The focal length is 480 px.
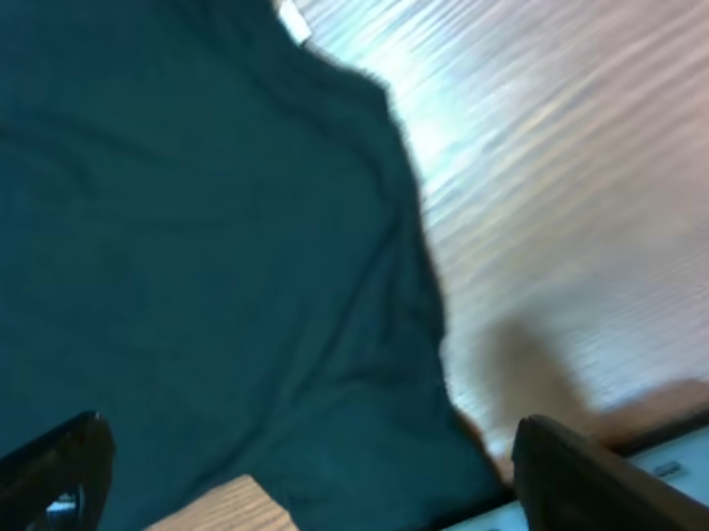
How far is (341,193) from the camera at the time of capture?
31.5 centimetres

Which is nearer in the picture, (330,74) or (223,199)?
(330,74)

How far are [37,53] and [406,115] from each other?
0.280m

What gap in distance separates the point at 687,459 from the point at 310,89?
320 millimetres

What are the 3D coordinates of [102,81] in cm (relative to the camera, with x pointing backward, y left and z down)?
(-33.2, 18.4, -13.4)

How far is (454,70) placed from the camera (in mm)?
290

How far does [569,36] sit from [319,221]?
0.180m

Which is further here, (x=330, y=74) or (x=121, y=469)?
(x=121, y=469)

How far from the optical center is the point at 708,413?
0.300 meters

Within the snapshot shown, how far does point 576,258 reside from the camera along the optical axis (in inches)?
11.70

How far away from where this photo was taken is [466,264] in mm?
310

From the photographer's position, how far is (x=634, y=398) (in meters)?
0.306

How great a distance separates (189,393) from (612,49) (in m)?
0.360

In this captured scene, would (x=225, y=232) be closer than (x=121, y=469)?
Yes

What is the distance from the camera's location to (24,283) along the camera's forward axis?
376mm

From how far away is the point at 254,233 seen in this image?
331mm

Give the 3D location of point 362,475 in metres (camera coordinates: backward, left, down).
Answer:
(-0.349, -0.005, 0.153)

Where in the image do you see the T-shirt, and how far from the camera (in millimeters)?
(139, 235), 348 millimeters
